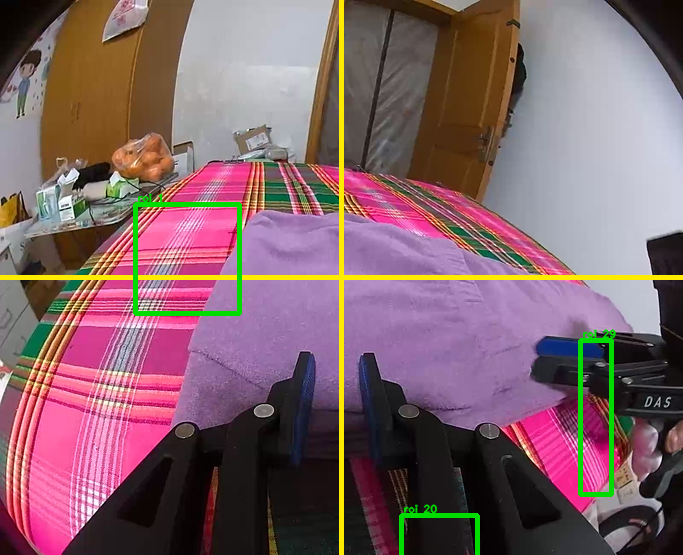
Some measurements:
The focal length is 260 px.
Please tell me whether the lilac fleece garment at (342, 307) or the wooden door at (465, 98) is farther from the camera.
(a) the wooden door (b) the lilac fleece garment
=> a
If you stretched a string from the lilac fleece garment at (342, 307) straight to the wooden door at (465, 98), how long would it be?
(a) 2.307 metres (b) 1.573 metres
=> b
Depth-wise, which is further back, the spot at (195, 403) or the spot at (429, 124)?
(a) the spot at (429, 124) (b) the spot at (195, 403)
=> a
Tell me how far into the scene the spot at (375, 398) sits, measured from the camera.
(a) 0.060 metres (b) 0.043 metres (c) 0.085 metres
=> c
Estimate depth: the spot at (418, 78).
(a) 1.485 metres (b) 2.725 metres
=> a
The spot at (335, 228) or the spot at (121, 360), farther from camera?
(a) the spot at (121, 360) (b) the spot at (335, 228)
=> b
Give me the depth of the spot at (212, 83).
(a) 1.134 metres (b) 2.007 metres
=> a
